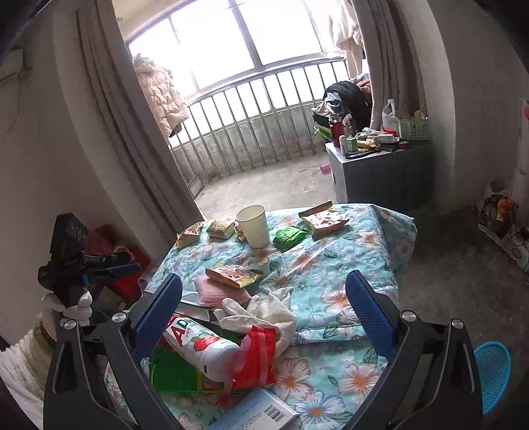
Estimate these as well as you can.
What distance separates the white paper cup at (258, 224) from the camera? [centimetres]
45.3 centimetres
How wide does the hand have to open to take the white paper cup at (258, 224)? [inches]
2.3 inches
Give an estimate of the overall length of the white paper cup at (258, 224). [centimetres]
10.2 centimetres
